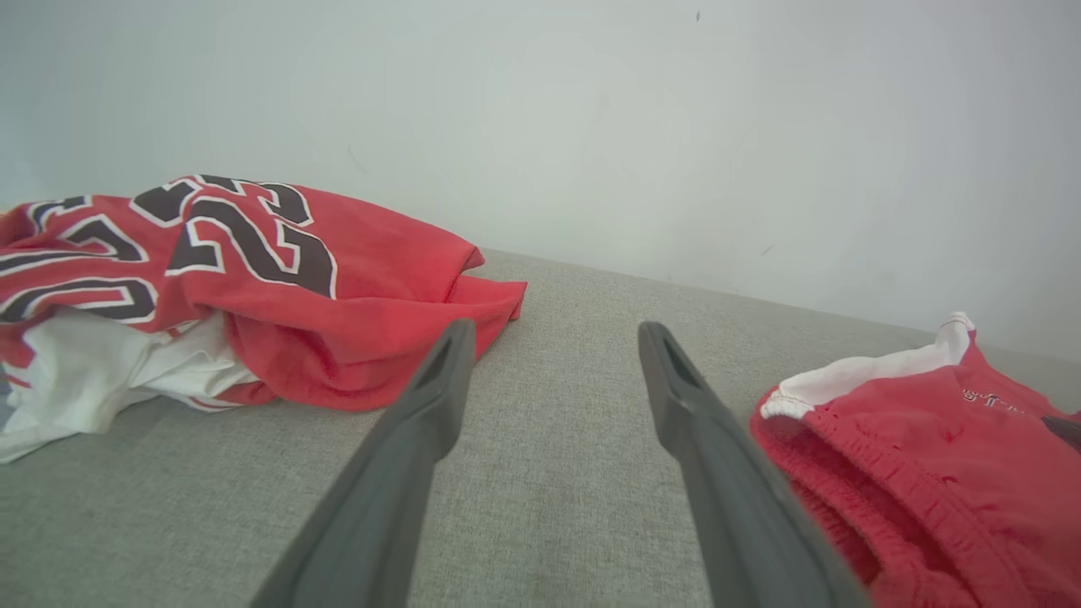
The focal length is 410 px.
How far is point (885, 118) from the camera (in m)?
0.468
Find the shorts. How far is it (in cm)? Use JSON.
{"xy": [929, 440], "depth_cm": 19.9}
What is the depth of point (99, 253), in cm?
15.8
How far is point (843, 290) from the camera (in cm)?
57.3
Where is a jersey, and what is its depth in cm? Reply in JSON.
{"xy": [254, 279], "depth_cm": 16.9}
